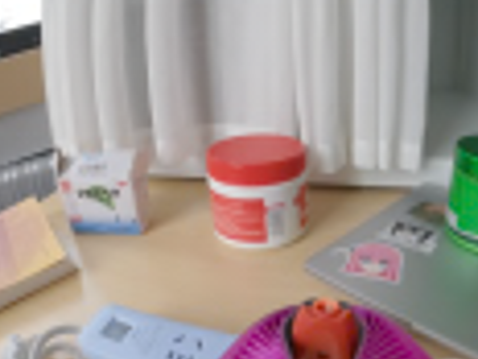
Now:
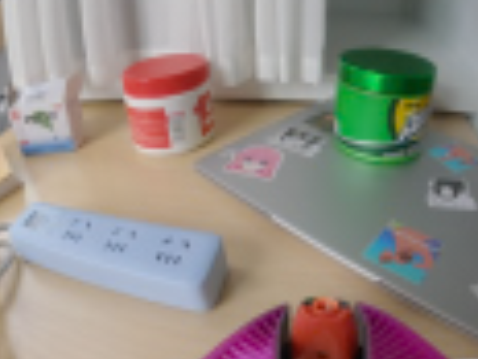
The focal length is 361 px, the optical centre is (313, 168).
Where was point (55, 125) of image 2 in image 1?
[117, 204]
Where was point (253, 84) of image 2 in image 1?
[348, 170]
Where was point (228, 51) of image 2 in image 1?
[327, 136]
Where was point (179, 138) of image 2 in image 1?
[277, 231]
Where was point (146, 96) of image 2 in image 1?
[238, 184]
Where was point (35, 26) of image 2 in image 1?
[87, 85]
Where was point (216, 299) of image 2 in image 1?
out of view
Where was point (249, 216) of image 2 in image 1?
hidden
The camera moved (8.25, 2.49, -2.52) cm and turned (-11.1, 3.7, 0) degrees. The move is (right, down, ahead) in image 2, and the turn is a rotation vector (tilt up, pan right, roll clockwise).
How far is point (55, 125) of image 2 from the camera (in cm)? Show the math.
Match in image 1: (117, 204)
Lens distortion: too large to triangulate
Estimated depth ≈ 34.5 cm
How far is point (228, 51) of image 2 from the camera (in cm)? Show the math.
Match in image 1: (327, 136)
Lens distortion: too large to triangulate
Estimated depth ≈ 37.0 cm
